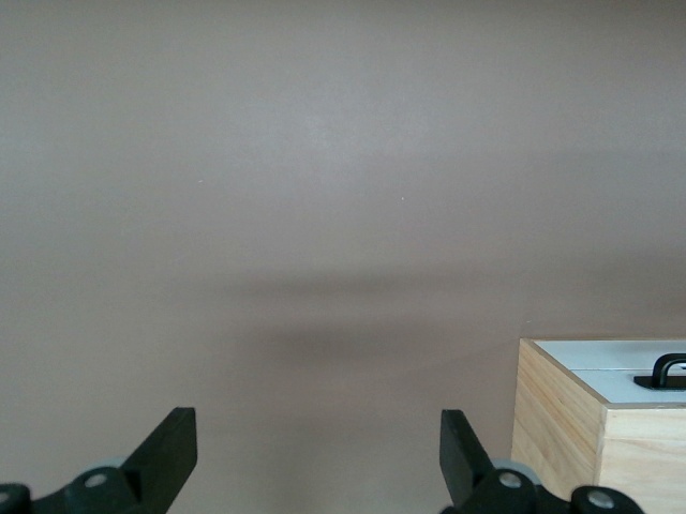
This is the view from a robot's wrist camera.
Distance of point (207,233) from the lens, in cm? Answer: 56.5 centimeters from the camera.
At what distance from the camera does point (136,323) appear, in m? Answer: It's about 0.586 meters away.
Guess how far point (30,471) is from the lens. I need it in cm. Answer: Somewhere near 62.1 centimeters.
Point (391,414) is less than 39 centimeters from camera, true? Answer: No.
